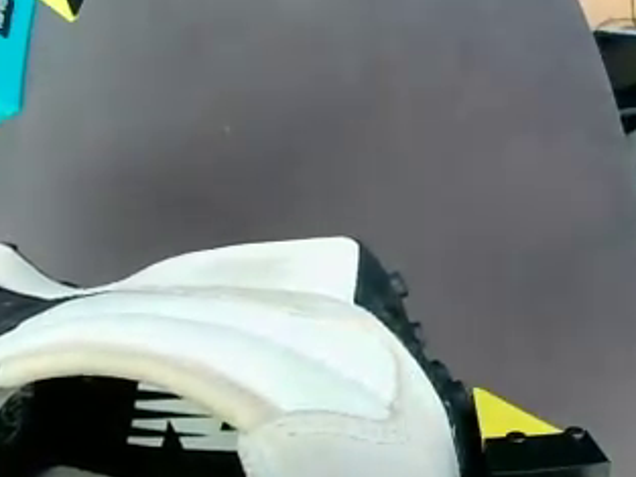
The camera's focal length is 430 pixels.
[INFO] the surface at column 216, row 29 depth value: 0.384 metres
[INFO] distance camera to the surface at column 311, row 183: 0.371 metres
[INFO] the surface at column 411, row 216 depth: 0.364 metres
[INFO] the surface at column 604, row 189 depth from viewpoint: 0.349 metres
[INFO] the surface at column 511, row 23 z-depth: 0.361 metres
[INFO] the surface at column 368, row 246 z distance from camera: 0.366 metres
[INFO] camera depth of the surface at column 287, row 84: 0.376 metres
